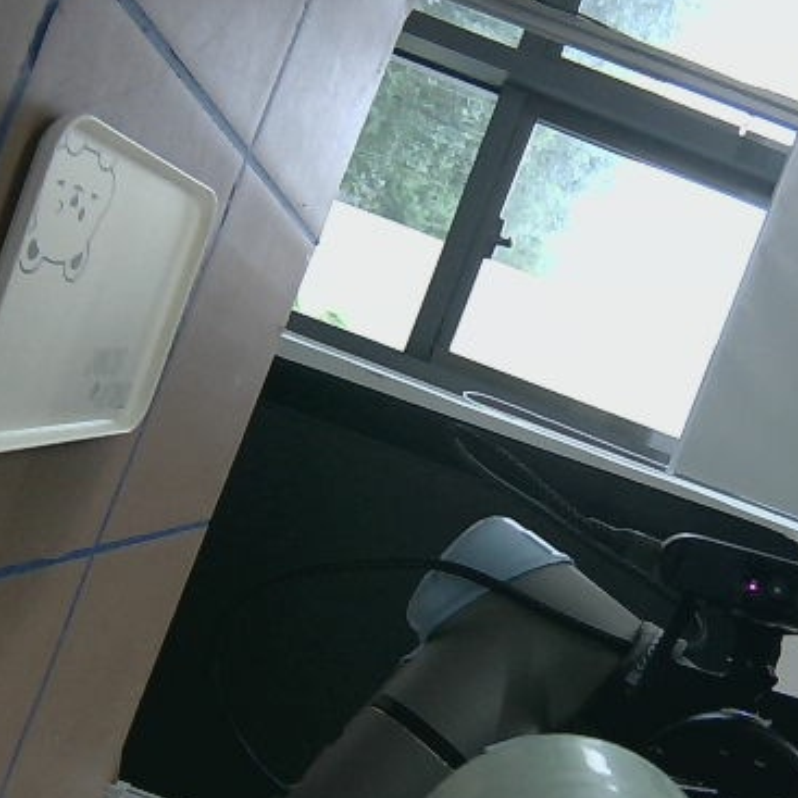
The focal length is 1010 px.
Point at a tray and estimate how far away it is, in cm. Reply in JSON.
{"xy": [103, 253], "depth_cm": 72.3}
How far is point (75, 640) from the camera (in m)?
0.977
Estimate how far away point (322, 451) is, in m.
1.966
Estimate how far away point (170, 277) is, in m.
0.867
